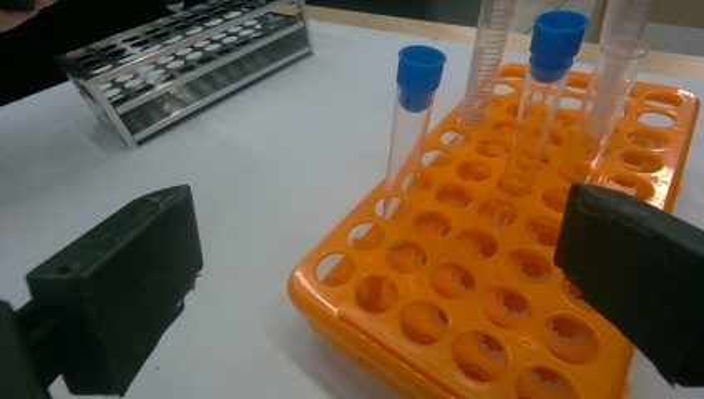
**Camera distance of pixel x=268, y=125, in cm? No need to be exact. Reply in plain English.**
The camera sees pixel x=268, y=125 at a depth of 35 cm.

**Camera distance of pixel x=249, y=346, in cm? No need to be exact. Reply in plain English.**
The camera sees pixel x=249, y=346 at a depth of 19 cm.

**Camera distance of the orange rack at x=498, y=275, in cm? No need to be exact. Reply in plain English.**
The camera sees the orange rack at x=498, y=275 at a depth of 15 cm.

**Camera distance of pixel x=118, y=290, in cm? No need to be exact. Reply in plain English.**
The camera sees pixel x=118, y=290 at a depth of 6 cm.

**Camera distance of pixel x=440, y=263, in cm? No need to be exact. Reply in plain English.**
The camera sees pixel x=440, y=263 at a depth of 16 cm.

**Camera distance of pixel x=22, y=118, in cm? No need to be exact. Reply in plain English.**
The camera sees pixel x=22, y=118 at a depth of 43 cm.

